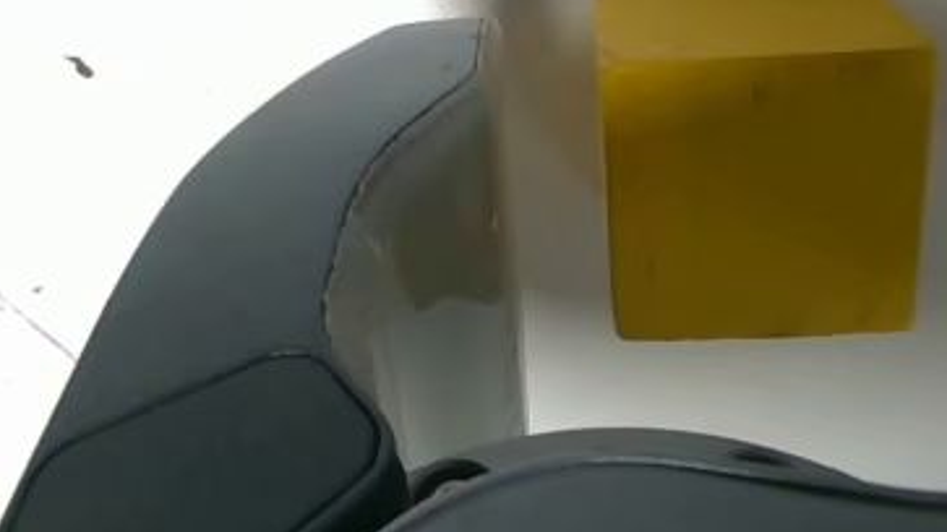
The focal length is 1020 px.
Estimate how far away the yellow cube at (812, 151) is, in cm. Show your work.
Real size ~ 3.8 cm
Edge pixels: (603, 157), (929, 149)
Size in the image = sqrt((929 - 603)**2 + (157 - 149)**2) = 326 px
Distance = focal length * real size / size in the image = 1020 * 3.8 / 326 = 11.9 cm
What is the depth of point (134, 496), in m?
0.066
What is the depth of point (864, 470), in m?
0.188
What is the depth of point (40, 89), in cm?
17.1
